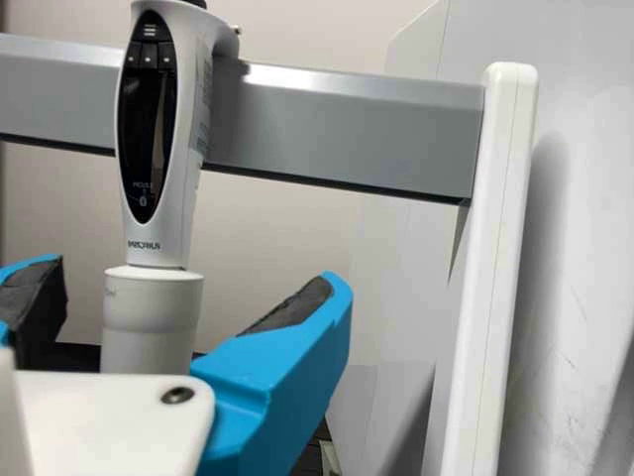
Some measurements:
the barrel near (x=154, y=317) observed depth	16.4cm
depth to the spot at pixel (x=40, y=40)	20.9cm
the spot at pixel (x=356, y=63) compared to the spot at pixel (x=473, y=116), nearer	the spot at pixel (x=473, y=116)
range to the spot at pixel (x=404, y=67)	41.1cm
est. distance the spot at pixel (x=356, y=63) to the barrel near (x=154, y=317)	66.7cm
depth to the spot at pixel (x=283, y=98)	19.1cm
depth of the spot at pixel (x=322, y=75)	19.2cm
